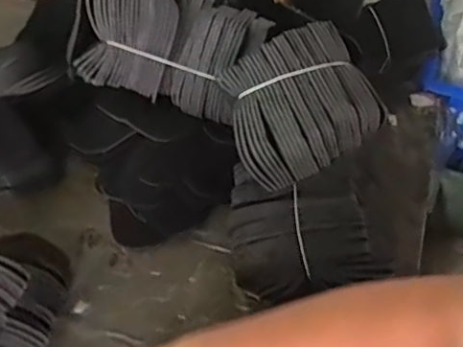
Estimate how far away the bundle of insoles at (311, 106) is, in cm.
60.5
